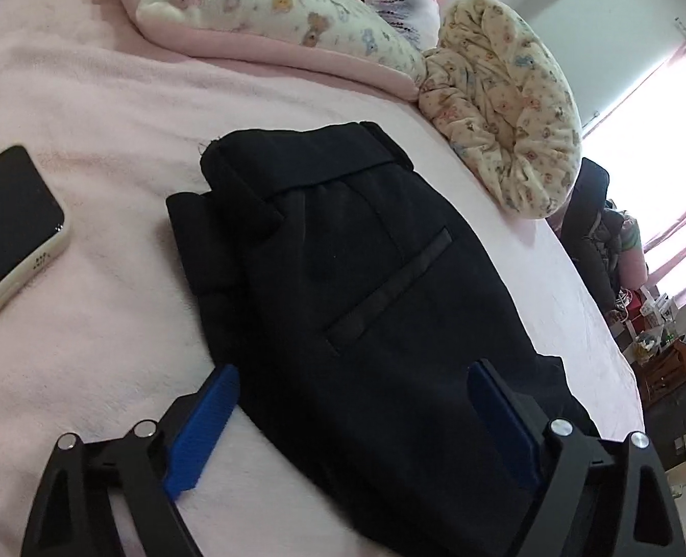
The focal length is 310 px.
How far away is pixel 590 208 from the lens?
1.230 meters

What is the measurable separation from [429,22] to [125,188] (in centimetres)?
102.5

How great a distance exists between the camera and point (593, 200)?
1.207 m

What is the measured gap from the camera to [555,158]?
0.481 meters

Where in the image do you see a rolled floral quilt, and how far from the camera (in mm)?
(503, 100), 518 mm

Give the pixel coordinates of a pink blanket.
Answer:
[99, 117]

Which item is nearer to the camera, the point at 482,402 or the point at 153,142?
the point at 482,402

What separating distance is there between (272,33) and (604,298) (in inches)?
71.87

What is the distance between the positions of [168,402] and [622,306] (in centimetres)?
242.9

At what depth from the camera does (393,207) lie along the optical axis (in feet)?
0.566

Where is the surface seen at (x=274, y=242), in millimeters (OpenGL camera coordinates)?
(-26, 14, -118)

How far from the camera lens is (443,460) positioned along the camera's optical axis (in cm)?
11.2

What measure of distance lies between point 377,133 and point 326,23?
0.189m

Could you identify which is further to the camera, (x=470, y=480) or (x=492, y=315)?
(x=492, y=315)

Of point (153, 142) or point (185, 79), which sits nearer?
point (153, 142)

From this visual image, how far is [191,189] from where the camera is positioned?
0.461 ft

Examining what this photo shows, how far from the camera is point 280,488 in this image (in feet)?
0.309

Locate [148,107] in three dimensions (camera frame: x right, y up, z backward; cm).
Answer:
(-12.1, 10.6, -14.6)

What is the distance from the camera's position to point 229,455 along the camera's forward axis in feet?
0.299
